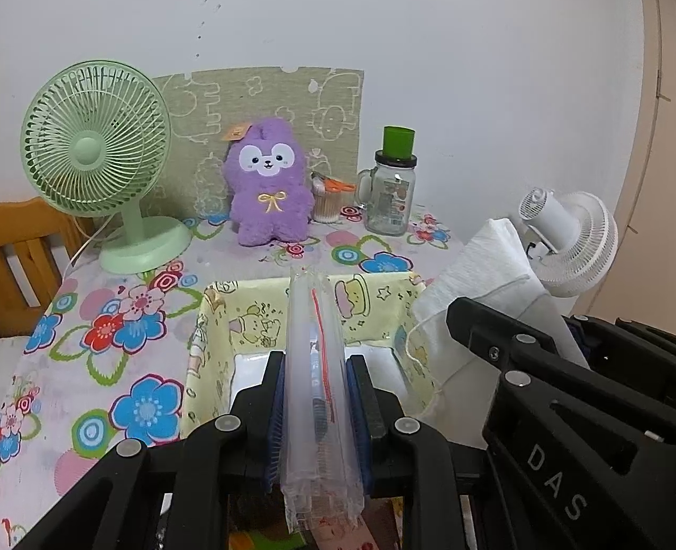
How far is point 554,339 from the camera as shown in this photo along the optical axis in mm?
97

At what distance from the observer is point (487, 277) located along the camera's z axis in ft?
0.421

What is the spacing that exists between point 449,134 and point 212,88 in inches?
19.73

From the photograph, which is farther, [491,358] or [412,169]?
[412,169]

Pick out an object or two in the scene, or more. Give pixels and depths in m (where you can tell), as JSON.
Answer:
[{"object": "yellow fabric basket", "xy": [252, 318], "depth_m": 0.293}, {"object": "purple plush", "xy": [269, 189], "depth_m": 0.496}, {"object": "clear plastic bag", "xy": [318, 385]}]

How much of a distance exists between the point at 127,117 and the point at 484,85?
704 millimetres

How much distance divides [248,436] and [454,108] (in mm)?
735

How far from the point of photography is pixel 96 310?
0.362 metres

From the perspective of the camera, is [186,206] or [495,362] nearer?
[495,362]

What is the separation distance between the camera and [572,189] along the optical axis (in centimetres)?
84.1

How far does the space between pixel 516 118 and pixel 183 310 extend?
0.832 metres

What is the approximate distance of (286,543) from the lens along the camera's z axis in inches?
6.47

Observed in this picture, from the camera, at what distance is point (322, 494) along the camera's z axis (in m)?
0.068

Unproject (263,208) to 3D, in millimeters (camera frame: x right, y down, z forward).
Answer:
(-116, -105, 496)

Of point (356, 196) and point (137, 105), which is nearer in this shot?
point (137, 105)

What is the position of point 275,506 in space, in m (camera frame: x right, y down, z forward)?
(-0.038, 0.150, 0.170)

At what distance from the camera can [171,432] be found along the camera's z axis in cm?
24.6

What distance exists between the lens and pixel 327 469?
70 millimetres
